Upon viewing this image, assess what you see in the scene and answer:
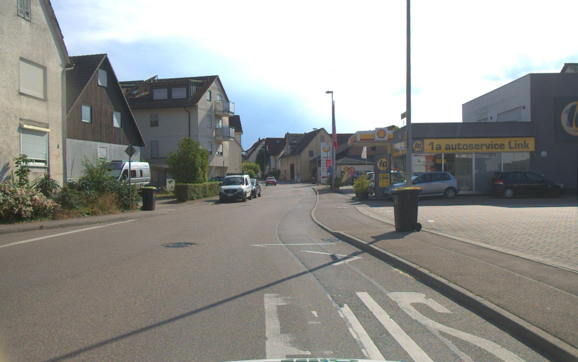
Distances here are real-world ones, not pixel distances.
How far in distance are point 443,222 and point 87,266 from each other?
9.57 meters

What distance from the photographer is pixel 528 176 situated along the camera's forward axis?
27.1 meters

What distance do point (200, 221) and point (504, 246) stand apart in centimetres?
1055

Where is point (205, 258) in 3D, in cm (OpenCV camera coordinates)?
(-166, 144, 910)

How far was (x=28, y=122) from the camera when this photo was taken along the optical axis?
65.5 feet

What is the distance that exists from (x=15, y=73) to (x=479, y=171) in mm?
24289

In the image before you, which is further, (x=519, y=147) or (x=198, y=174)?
(x=198, y=174)

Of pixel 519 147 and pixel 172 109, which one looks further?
pixel 172 109

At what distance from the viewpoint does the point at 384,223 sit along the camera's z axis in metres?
14.4

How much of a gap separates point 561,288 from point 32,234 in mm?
12850

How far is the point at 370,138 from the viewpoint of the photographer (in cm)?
4797

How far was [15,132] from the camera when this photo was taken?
750 inches

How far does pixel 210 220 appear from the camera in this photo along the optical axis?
677 inches

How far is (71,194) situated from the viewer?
18.0 m

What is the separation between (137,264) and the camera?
28.1 feet

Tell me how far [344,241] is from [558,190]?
20563 mm

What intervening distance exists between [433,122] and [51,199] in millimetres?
21314

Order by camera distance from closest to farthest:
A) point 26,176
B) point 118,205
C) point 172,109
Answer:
point 26,176 → point 118,205 → point 172,109

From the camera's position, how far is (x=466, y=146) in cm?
2923

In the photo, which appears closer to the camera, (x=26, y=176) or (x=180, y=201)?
(x=26, y=176)

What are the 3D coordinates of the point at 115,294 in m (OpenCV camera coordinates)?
(-2.33, 1.45, 6.36)

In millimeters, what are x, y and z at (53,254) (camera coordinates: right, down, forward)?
(-4873, 1470, 9859)

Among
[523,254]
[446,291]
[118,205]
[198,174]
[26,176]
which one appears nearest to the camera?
[446,291]
